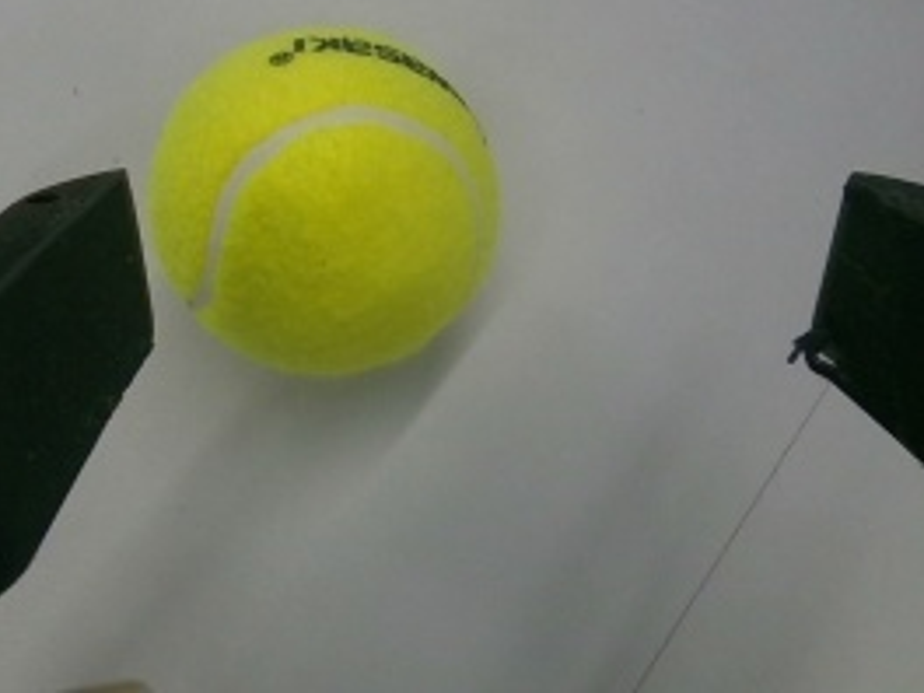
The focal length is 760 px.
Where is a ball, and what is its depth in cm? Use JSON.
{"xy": [327, 201], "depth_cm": 12.0}
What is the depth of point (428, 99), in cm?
13.2
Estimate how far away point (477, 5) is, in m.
0.208
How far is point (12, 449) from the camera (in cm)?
7.0
